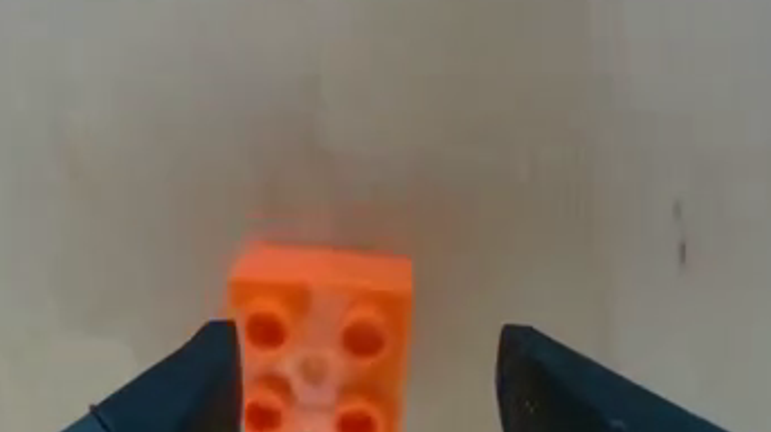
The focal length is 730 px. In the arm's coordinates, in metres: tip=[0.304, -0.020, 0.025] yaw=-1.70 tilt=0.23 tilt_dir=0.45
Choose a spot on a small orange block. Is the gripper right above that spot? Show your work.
Small orange block: at (322, 302)
Where the gripper would land: (373, 351)
Offset right in the image ≈ -0.008 m
Offset up in the image ≈ 0.008 m
Image right, in the arm's axes = (cos(yaw), sin(yaw)) = (cos(-1.70), sin(-1.70)) = (-0.129, -0.992)
Image up, in the arm's axes = (-sin(yaw), cos(yaw)) = (0.992, -0.129)
Move = offset right × image right + offset up × image up = -0.008 × (-0.129, -0.992) + 0.008 × (0.992, -0.129) = (0.009, 0.007) m
Goal = tip + move = (0.304, -0.020) + (0.009, 0.007) = (0.313, -0.013) m
Distance to move = √(0.009² + 0.007²) = 0.011 m
Lined up (within 0.02 m)? 0.011 < 0.02, so yes
